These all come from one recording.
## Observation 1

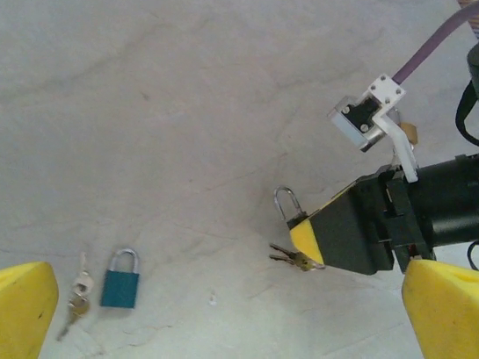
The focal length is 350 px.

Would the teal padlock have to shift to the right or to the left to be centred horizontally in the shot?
right
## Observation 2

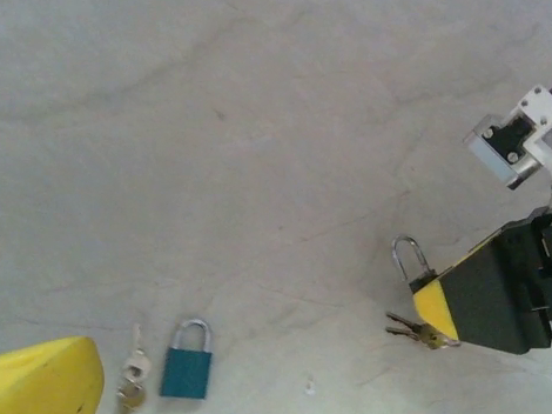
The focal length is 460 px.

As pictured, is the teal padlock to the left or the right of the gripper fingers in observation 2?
left
